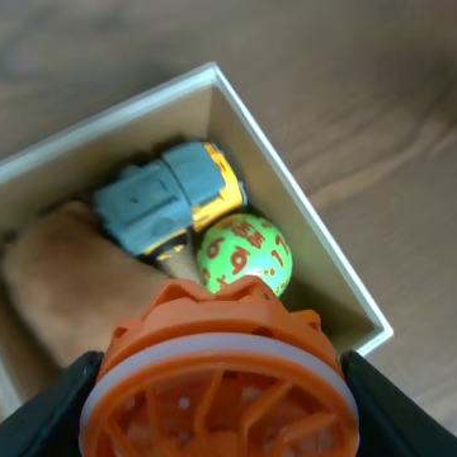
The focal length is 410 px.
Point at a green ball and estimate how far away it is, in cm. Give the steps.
Location: (243, 248)
Opposite edges: (198, 252), (291, 255)
Apparent size = √((291 - 198)² + (255 - 252)²) = 93 px
True size ≈ 6.1 cm
Distance from the camera = focal length × true size / apparent size = 410 × 6.1 / 93 = 26.9 cm
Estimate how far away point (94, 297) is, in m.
0.231
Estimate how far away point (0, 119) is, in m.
0.341
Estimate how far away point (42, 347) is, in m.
0.251
